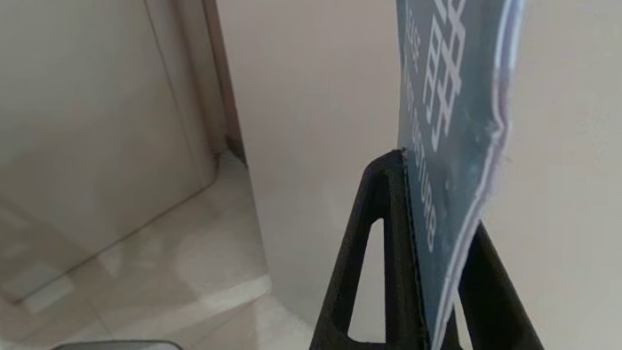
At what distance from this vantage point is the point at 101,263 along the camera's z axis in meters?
1.105

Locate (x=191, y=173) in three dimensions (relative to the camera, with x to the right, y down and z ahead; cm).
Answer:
(-23.8, -0.3, 116.4)

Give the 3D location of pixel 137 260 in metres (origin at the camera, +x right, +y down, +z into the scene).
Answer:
(-0.327, 0.161, 1.098)

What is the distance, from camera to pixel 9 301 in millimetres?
1057

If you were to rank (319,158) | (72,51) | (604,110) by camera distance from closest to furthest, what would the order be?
(604,110) → (319,158) → (72,51)

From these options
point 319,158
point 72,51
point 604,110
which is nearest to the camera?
point 604,110

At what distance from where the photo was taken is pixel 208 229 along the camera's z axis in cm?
111.9

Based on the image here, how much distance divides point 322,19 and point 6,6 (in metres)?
0.524

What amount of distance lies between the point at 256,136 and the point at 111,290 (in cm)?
56.6

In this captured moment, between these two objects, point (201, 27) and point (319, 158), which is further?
point (201, 27)

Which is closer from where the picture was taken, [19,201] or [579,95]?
[579,95]

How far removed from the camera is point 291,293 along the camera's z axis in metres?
0.927

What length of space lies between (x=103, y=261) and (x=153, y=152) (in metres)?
0.233

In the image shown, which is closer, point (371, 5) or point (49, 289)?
point (371, 5)

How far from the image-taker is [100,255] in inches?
43.83

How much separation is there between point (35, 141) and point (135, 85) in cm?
17.7

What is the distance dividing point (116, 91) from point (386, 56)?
0.642 meters

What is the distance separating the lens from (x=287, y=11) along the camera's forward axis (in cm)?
47.8

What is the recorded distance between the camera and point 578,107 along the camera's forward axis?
34.2 cm

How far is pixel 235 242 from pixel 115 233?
227mm

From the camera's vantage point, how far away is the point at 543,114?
1.189 ft

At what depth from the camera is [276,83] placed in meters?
0.559

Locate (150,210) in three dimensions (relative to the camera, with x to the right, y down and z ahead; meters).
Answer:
(-0.312, 0.070, 1.139)
